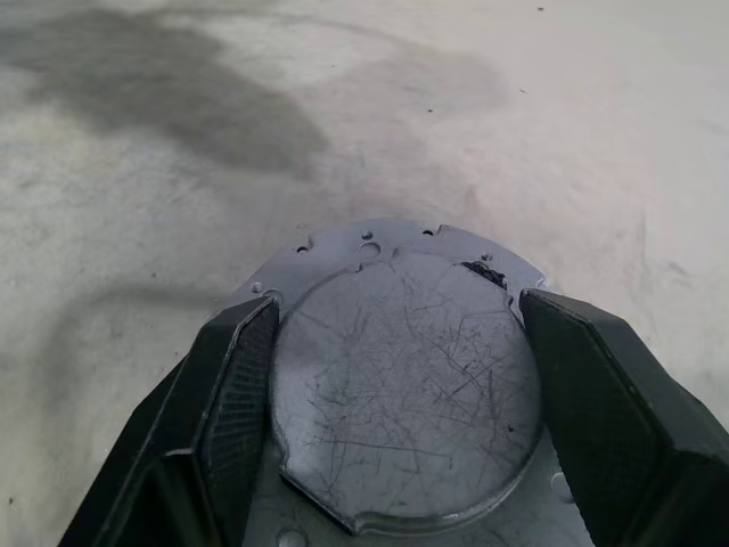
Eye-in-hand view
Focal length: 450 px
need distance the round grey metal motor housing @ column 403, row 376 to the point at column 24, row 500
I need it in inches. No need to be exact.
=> 3 inches
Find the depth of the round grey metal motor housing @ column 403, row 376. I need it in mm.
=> 92 millimeters
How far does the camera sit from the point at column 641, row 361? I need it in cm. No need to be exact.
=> 7 centimeters
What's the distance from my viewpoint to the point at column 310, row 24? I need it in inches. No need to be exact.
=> 8 inches
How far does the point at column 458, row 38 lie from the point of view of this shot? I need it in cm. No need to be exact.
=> 20 centimeters
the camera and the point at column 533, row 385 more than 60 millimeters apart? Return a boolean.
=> true
